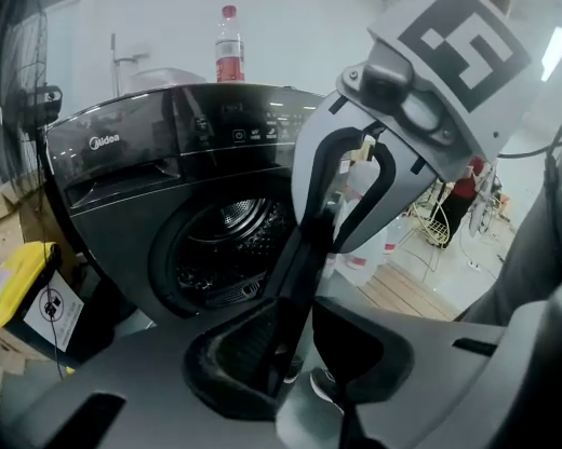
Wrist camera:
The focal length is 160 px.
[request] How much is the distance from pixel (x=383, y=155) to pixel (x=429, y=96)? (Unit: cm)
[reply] approximately 4.9cm
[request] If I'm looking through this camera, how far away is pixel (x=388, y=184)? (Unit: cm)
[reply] approximately 9.9cm
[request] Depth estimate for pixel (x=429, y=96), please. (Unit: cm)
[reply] approximately 5.5cm
